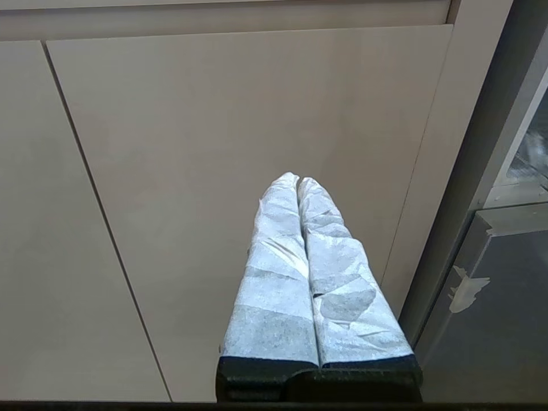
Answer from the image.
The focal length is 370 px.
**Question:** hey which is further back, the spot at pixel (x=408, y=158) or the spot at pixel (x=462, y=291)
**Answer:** spot at pixel (x=462, y=291)

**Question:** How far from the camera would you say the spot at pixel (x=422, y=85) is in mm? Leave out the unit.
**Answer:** 413

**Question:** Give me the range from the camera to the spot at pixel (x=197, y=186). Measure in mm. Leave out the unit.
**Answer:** 442

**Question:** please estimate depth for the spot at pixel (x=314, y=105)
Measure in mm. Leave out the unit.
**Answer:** 404

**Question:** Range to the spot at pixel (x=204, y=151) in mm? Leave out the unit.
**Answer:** 415

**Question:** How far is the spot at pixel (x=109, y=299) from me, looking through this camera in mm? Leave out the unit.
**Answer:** 546

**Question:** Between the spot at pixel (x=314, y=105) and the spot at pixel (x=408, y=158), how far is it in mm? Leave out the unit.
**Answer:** 152

